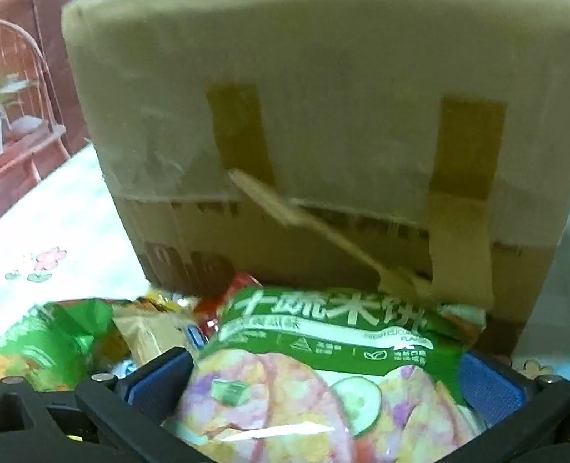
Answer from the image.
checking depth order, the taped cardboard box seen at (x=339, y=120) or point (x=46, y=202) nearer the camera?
Should be the taped cardboard box seen at (x=339, y=120).
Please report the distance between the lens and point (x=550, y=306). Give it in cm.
Looks like 25.0 cm.
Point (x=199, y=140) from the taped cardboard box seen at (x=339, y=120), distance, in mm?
Somewhere around 75 mm.
